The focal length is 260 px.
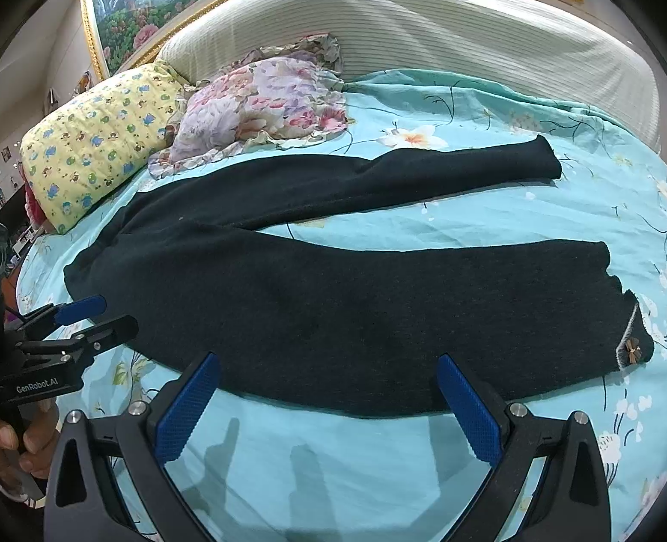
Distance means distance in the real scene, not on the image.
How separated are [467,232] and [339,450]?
0.584 feet

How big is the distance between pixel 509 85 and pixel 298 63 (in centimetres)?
42.5

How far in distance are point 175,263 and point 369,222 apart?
195 millimetres

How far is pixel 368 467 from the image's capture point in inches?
3.94

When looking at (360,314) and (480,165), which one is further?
(480,165)

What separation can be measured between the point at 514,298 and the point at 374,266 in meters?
0.100

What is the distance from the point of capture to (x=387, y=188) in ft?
0.805

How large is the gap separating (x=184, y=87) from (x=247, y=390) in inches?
30.81

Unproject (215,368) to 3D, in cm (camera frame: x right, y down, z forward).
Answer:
(-5.4, 4.5, 10.7)

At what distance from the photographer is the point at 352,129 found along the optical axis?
40.0cm

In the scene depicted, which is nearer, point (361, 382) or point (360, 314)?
point (361, 382)

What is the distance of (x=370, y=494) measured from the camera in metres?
0.089

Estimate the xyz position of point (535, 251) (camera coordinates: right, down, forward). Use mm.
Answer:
(143, -15, 146)

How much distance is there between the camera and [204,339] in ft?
0.573

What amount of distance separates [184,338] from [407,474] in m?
0.178

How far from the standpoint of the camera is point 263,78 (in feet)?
1.351

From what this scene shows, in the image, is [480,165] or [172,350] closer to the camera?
[172,350]

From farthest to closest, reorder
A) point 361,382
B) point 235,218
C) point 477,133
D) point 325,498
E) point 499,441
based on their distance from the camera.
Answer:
1. point 477,133
2. point 235,218
3. point 361,382
4. point 325,498
5. point 499,441

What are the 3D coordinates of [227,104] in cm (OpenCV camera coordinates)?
(-21.1, -34.0, 42.8)

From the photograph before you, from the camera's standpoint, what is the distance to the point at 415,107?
0.399 meters

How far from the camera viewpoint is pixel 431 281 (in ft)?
0.536

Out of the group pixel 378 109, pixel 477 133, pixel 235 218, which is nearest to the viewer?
pixel 235 218

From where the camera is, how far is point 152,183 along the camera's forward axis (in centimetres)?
47.1
